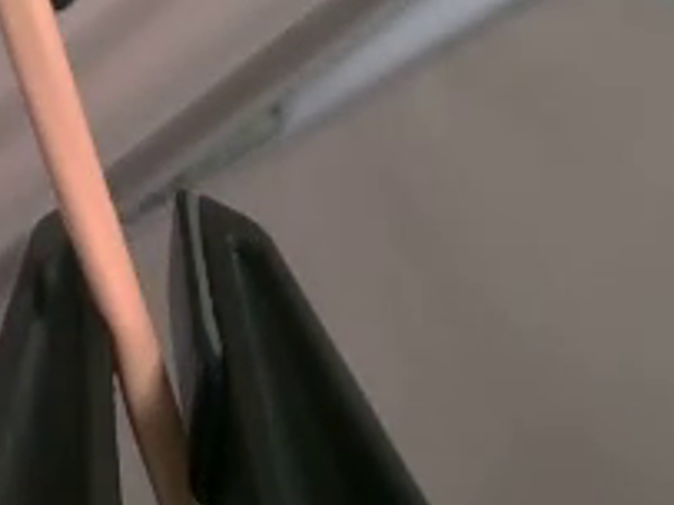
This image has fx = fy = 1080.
**What is the depth value of pixel [386, 330]? [m]**
Approximately 1.152 m

**Depth estimate for pixel [569, 34], please. [m]**
Approximately 1.194 m

**Estimate how far from the lens pixel [433, 460] is. [m]**
Approximately 1.075 m

**How far off is pixel [433, 460] from pixel [672, 197]? [m]**
Approximately 0.322 m

